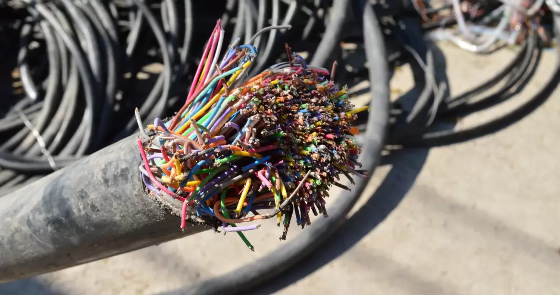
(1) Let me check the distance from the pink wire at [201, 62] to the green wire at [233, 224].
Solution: approx. 5.9 centimetres
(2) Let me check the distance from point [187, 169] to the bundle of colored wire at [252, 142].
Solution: approx. 2.4 centimetres
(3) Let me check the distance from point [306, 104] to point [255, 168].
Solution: approx. 2.9 centimetres
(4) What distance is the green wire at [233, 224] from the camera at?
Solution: approx. 19.4 centimetres
